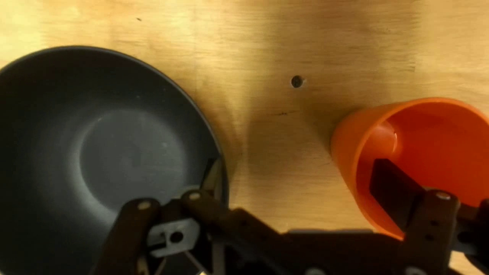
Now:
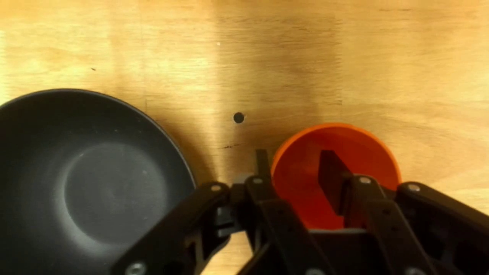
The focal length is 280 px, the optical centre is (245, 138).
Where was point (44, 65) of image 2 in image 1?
[84, 13]
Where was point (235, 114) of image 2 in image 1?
[293, 77]
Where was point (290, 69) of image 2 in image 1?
[359, 28]
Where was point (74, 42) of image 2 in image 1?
out of view
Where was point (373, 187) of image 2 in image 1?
on the gripper
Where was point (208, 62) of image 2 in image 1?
[267, 16]
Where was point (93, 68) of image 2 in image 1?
[138, 18]
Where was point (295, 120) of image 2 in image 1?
[359, 87]
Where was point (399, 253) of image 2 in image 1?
on the gripper
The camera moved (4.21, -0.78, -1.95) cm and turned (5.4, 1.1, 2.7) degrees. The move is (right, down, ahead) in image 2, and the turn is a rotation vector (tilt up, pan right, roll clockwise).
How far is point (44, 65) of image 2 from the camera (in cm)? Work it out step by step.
Same point in image 1: (84, 13)
Lens distortion: small
Corrected for the turn = (84, 13) rotated by (-5.4, -1.1, -2.7) degrees = (78, 50)
Parallax in x = 78 - 44 = 34 px
Pixels from centre = 78 - 245 = -167 px
Depth = (focal length * move right - pixels from centre * move ahead) / parallax = (280 * 4.21 - (-167) * (-1.95)) / 34 = (1178.8 - 325.65) / 34 = 853.15 / 34 = 25.1 cm
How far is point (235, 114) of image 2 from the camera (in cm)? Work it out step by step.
Same point in image 1: (293, 77)
Lens distortion: small
Corrected for the turn = (293, 77) rotated by (-5.4, -1.1, -2.7) degrees = (285, 102)
Parallax in x = 285 - 235 = 50 px
Pixels from centre = 285 - 245 = 40 px
Depth = (focal length * move right - pixels from centre * move ahead) / parallax = (280 * 4.21 - 40 * (-1.95)) / 50 = (1178.8 - (-78)) / 50 = 1256.8 / 50 = 25.1 cm
